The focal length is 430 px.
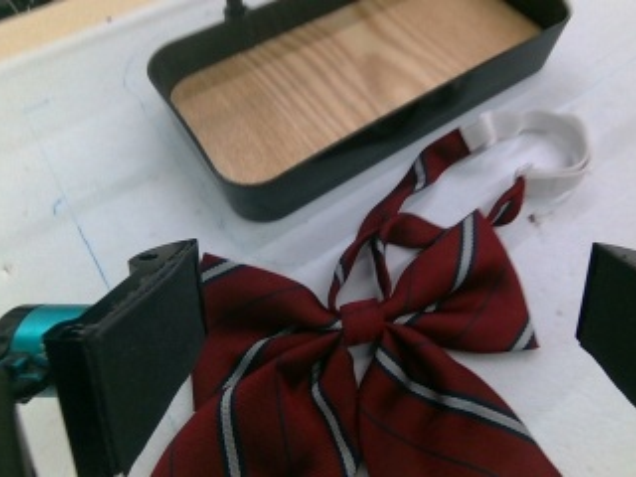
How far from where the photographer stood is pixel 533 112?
0.675ft

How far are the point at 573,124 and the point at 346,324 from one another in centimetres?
15.3

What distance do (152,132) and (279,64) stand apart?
0.243 ft

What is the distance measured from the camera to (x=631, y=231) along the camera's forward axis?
0.602 feet

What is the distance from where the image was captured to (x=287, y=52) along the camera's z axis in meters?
0.233

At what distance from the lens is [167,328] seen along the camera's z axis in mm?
81

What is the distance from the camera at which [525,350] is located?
163 mm

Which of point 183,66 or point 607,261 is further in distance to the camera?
point 183,66

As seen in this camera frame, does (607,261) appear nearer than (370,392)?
Yes

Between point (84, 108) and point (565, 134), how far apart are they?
9.78 inches

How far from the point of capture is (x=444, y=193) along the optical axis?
19.8 cm

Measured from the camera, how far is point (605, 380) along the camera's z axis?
0.511 ft

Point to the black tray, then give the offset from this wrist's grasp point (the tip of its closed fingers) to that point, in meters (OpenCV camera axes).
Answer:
(227, 68), offset (-0.064, -0.096, 0.116)

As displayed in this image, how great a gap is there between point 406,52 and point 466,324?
0.151m

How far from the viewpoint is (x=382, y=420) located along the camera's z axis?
149mm

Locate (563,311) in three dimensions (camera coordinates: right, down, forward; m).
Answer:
(0.100, 0.030, 0.169)

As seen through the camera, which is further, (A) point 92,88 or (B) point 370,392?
(A) point 92,88

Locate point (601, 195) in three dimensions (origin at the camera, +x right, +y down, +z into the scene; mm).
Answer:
(133, -20, 193)
